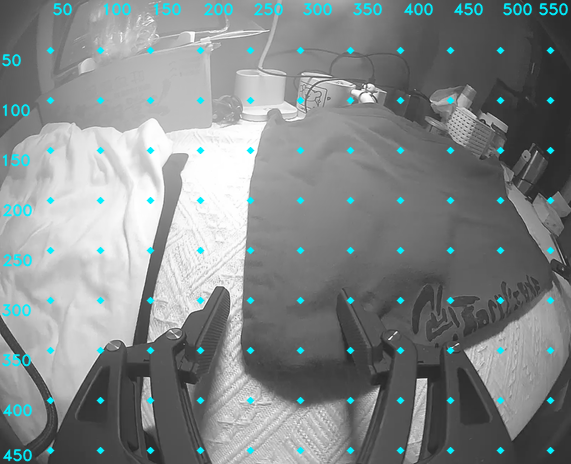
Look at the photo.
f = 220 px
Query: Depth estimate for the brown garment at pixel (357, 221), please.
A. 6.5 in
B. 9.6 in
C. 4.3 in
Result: A.
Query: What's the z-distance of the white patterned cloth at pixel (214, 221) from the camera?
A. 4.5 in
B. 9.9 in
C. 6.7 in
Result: C.
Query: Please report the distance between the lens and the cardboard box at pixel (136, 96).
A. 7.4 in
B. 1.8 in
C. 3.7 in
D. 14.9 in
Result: A.
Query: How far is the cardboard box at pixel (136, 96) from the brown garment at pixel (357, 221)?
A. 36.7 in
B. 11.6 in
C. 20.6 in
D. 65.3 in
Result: B.
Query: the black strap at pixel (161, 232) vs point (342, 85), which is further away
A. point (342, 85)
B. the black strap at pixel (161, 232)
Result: A.
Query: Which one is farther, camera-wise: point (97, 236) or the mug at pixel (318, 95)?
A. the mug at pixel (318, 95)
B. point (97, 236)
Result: A.
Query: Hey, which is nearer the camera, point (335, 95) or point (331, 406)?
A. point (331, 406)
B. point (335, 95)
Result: A.
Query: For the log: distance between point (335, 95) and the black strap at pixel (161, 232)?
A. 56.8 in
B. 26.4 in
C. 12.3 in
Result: C.
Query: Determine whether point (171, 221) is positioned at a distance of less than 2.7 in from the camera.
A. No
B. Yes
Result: A.
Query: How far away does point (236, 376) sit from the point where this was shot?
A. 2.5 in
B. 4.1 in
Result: B.
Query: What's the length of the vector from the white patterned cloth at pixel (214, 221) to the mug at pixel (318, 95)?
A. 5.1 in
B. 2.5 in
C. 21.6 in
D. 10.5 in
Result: D.
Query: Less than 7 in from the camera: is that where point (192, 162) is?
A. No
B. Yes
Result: A.
